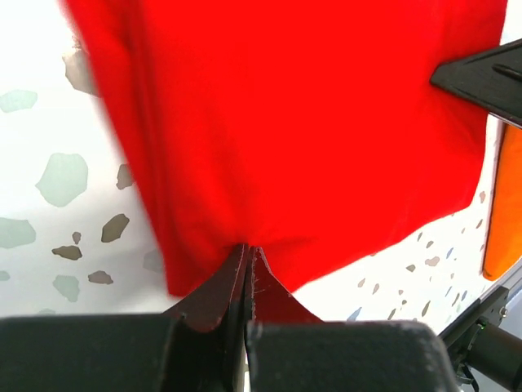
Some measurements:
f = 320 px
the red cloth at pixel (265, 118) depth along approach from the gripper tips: 4.7cm
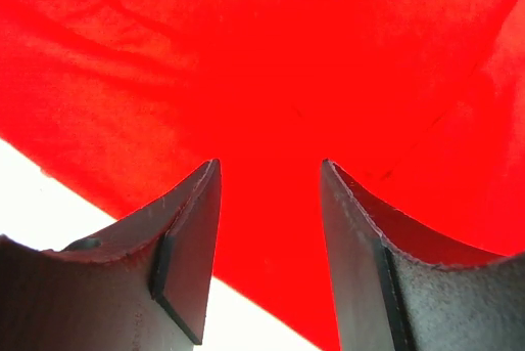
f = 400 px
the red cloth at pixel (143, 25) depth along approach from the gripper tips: 9.9cm
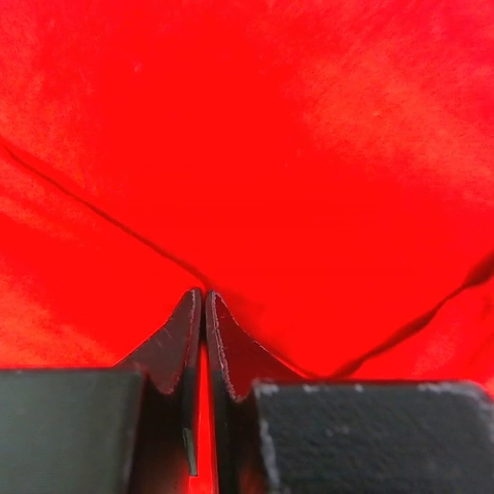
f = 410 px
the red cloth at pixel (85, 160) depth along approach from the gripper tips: 3.7cm
